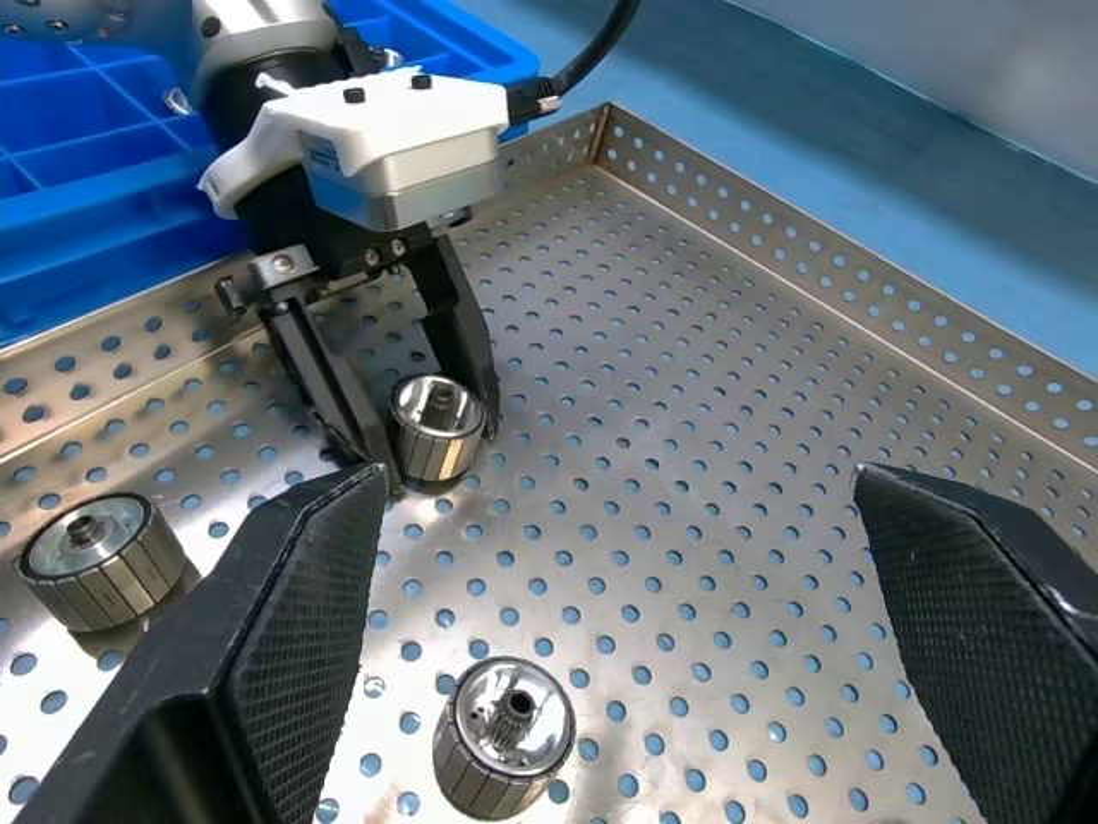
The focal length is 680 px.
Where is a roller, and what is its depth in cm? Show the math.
Location: (436, 428)
Edge pixels: (439, 376), (439, 483)
Apparent span = 483 − 376 = 107 px
Actual span ≈ 3.9 cm
Depth = focal length × actual span / apparent span = 680 × 3.9 / 107 = 24.8 cm
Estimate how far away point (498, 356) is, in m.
0.301
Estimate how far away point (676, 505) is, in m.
0.269
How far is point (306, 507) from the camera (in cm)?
7.8
